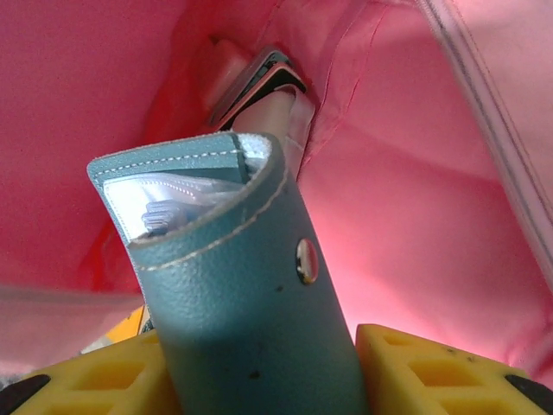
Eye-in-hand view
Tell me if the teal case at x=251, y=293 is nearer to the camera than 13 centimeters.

yes

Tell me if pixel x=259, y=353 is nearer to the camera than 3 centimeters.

no

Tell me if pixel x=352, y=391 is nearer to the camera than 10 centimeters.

yes

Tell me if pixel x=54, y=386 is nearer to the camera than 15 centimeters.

yes

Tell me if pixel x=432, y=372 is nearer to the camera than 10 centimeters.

yes

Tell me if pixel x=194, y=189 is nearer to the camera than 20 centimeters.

yes

